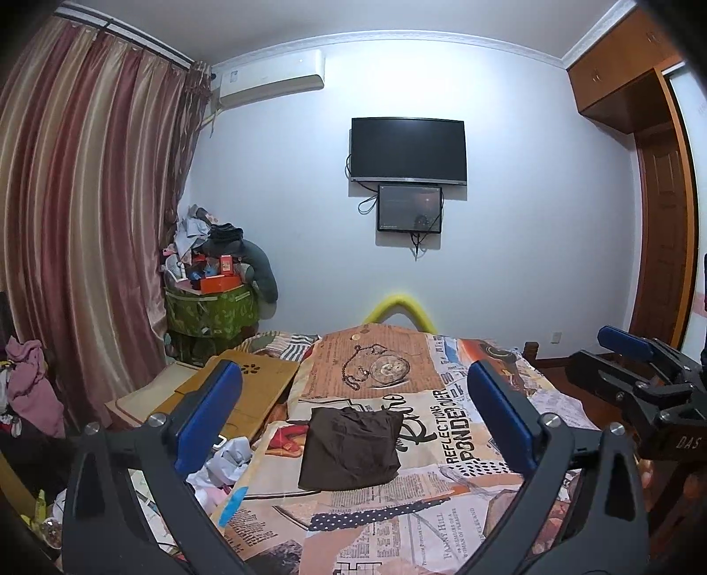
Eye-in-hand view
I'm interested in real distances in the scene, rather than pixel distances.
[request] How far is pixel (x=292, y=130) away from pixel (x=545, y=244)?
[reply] around 1935 mm
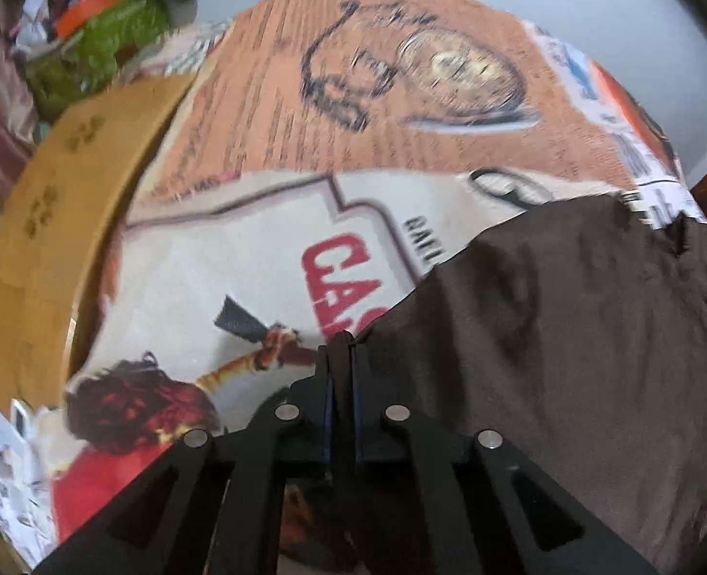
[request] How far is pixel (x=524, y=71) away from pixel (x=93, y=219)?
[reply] around 478 mm
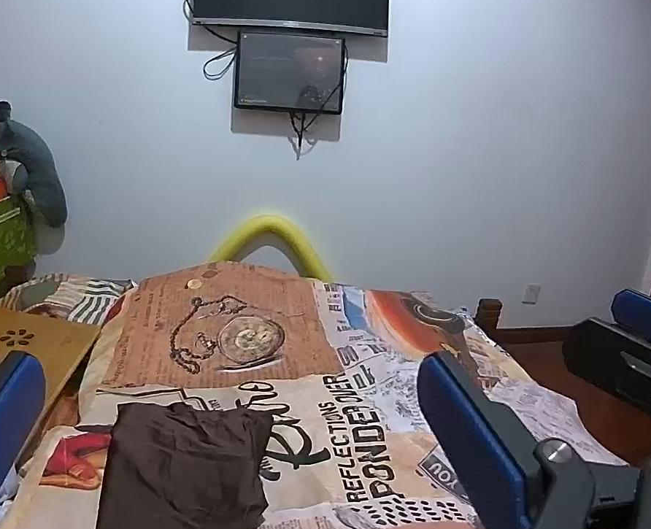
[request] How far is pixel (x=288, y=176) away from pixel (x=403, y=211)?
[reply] around 488 mm
